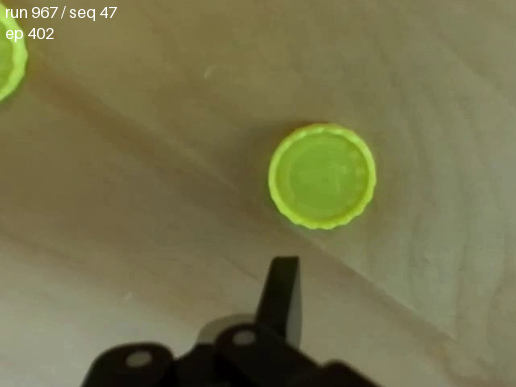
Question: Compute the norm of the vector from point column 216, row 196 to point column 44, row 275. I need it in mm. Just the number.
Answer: 58

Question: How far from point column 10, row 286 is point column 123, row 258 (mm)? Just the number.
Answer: 35

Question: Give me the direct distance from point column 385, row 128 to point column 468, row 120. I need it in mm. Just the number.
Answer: 26

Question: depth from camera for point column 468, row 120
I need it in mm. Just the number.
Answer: 172

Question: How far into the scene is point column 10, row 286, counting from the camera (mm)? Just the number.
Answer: 194

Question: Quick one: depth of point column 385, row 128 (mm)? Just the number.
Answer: 174

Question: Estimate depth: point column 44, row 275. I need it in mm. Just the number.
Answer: 192

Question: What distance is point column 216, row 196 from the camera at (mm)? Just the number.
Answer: 182

